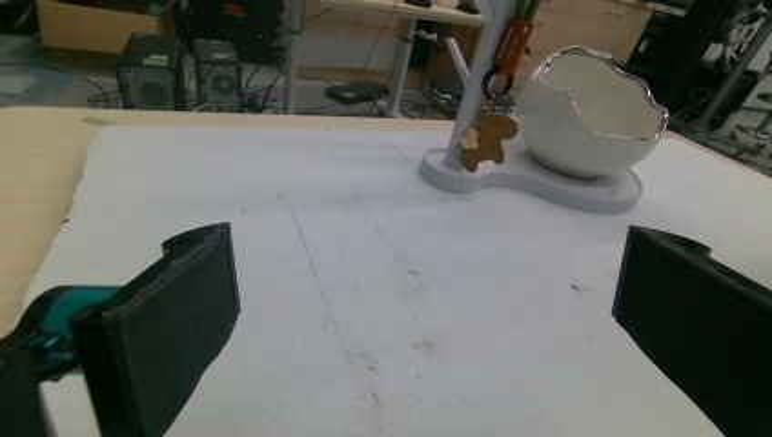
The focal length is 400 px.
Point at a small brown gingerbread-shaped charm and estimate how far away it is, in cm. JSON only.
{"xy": [494, 128], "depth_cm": 32.0}
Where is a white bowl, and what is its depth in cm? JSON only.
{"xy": [590, 95], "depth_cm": 41.9}
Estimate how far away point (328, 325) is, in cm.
20.5
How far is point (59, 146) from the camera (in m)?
0.32
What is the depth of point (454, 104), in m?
1.31
